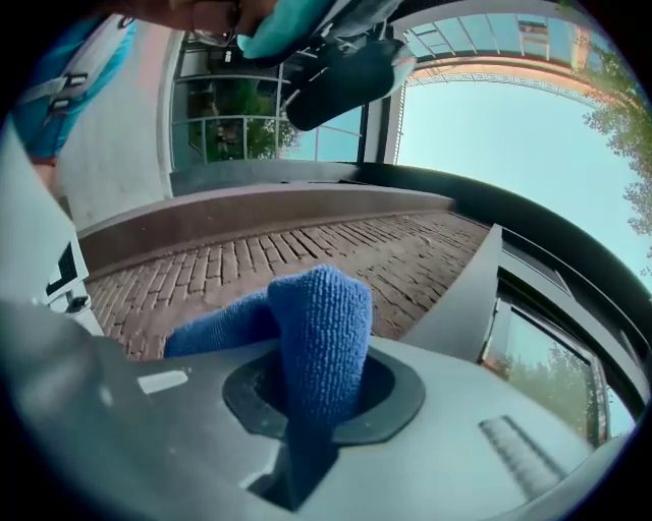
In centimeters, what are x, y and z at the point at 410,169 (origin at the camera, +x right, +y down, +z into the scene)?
(191.0, -206.6, 310.5)

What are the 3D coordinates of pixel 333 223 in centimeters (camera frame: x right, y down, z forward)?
(3.4, -23.5, 105.8)

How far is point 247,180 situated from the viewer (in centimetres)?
322.9

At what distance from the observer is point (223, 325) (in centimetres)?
9.0

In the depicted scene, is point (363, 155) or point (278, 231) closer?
point (278, 231)

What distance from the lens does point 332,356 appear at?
6.5 cm

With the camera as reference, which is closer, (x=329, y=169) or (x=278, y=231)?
(x=278, y=231)

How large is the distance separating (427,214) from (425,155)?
3222 millimetres

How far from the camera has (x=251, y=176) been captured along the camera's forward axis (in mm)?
3235

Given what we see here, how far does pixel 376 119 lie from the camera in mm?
3828

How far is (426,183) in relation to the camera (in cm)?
286.6

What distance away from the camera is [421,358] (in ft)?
0.211

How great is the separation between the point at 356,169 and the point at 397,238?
4.211m

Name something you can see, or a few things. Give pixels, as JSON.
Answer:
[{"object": "cloth", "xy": [317, 327]}]

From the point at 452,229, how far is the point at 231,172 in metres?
4.277

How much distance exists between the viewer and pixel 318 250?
71.8cm

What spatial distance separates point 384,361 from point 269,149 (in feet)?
15.073

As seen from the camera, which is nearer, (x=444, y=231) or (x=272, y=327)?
(x=272, y=327)
